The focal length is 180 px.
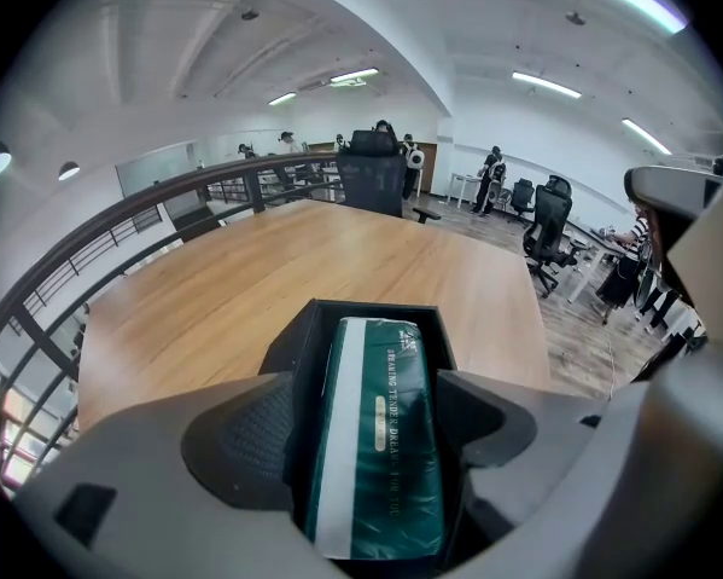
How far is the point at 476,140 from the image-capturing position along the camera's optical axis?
3.030 metres

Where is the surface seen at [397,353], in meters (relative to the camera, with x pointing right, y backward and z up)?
(0.025, -0.119, -0.044)

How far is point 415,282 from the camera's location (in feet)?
1.172

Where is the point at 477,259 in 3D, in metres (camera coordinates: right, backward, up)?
(0.314, -0.439, 0.081)

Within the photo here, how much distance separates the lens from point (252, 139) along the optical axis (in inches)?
154.54

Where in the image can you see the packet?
(380, 440)

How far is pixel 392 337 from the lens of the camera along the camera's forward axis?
129 millimetres

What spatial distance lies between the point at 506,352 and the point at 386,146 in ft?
4.353

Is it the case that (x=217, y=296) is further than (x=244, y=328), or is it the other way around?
(x=217, y=296)

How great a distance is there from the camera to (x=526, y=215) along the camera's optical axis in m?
3.156

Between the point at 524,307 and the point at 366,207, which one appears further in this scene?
the point at 366,207

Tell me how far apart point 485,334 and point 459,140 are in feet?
16.708

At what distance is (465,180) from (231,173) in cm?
438.8

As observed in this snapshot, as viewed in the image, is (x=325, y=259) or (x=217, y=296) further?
(x=325, y=259)

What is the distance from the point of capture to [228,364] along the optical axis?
0.209 metres

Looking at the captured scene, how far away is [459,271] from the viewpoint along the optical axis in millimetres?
392

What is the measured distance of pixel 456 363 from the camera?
0.733ft

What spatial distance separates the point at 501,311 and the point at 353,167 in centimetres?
118.6
